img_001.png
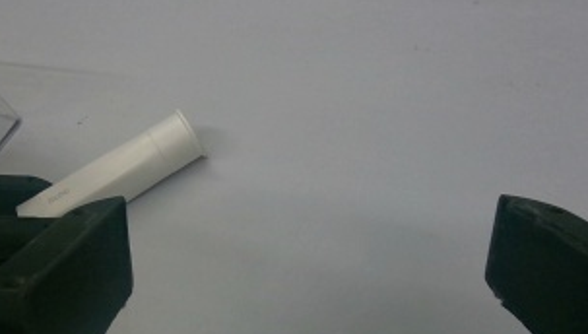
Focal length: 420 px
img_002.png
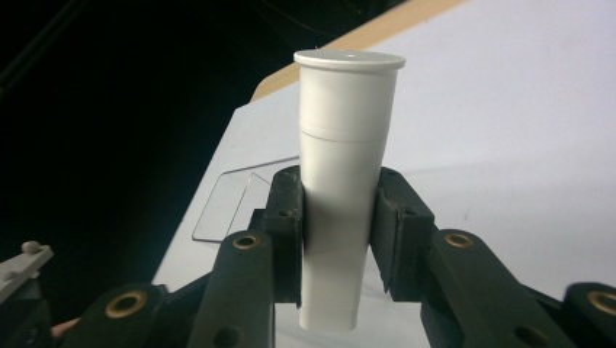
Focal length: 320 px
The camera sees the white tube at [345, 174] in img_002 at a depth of 3.2 inches.
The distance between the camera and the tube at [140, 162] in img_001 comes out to 7.4 inches.
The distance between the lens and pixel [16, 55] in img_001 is 11.5 inches.
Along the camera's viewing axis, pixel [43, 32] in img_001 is 12.0 inches out.
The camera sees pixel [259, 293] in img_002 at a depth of 2.1 inches.
